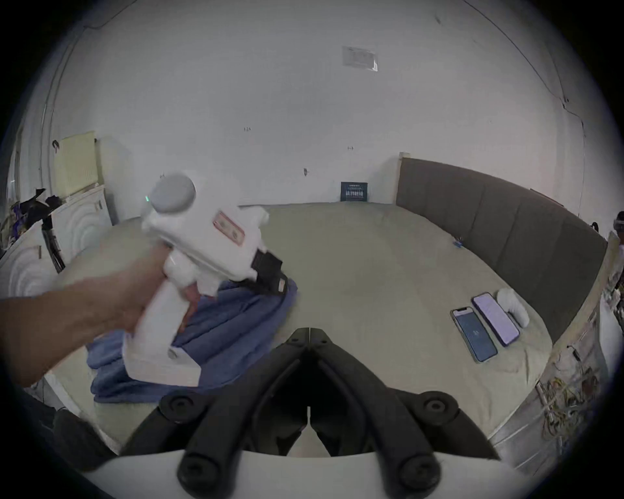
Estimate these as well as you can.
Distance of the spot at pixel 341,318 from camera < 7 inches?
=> No.
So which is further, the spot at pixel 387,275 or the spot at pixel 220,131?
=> The spot at pixel 220,131.
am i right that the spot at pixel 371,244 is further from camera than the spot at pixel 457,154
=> No.
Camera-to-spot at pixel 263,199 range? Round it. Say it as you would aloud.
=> Forty-two inches.
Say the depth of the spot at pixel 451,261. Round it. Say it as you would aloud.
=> Eighteen inches.
